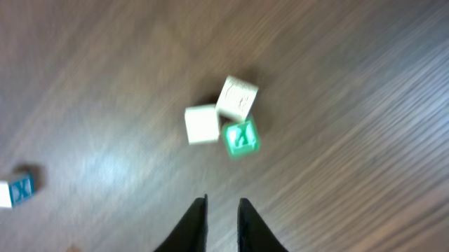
narrower than 1 cm, the green-faced cube near (240, 136)? Answer: no
From this vantage point, how far off is the green-faced cube near (240, 136), in centimeters? Digits only. Answer: 21
